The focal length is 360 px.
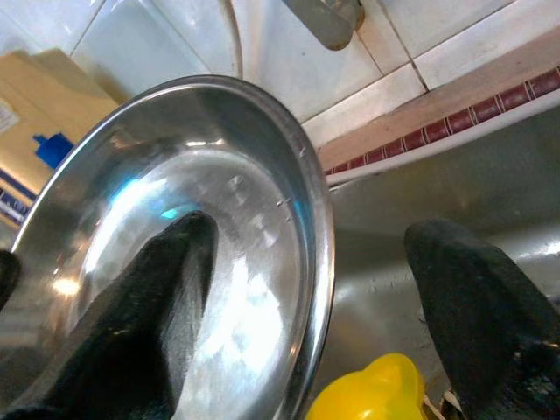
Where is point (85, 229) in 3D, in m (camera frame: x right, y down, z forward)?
(-0.104, 0.013, 0.185)

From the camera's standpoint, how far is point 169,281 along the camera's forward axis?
67 mm

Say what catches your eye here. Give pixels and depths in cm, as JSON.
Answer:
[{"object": "bowl", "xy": [221, 184], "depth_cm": 15.7}]

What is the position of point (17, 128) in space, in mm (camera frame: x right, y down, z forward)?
(-255, -74, 337)

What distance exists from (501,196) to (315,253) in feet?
0.91

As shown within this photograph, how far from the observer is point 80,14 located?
41.2cm

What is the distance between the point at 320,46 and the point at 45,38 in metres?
0.36

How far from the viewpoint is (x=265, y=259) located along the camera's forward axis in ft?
0.44

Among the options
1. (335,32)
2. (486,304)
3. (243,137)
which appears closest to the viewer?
(486,304)

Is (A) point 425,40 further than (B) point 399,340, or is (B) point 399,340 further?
(B) point 399,340

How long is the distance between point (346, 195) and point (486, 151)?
0.414 feet

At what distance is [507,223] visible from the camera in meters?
0.32

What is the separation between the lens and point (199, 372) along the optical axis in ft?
0.44

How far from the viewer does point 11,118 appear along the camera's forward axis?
1.105 ft

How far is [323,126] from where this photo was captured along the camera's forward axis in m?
0.41

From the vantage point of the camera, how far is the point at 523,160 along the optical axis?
0.27 m

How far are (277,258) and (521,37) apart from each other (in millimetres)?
307

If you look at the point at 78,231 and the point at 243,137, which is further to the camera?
the point at 78,231
